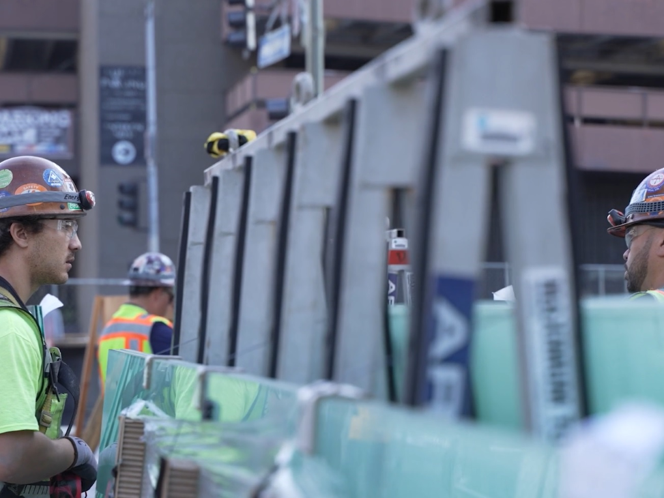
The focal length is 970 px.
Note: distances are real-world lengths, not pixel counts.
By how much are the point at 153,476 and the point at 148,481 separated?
0.22 ft

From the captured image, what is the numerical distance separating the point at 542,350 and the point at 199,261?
64.8 inches

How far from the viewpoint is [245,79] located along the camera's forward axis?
23.4 metres

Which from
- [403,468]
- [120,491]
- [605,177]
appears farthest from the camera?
[605,177]

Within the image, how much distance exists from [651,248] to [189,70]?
2380cm

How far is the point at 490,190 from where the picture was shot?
4.85 ft

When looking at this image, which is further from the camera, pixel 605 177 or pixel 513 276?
pixel 605 177

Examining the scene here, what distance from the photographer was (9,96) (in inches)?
1090

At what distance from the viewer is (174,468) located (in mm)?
1980

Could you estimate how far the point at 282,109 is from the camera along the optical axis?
14178mm

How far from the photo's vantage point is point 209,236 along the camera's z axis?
2.63 meters

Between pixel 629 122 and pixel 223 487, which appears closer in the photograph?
pixel 223 487

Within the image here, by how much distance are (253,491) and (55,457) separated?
1533 mm

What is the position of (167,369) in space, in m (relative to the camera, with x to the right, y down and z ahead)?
(-0.43, 0.31, 2.49)

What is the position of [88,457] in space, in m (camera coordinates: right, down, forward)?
(-0.79, 0.68, 3.12)

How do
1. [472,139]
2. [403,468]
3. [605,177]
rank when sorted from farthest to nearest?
[605,177]
[403,468]
[472,139]

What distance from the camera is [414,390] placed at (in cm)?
136

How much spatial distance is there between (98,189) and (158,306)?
1910 centimetres

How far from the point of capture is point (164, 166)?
86.8 feet

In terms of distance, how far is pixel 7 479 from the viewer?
2756mm

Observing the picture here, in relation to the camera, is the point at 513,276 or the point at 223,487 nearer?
the point at 513,276

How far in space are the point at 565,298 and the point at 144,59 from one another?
26.1 m

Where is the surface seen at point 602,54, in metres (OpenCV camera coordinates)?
(7.17, -5.17, 26.06)
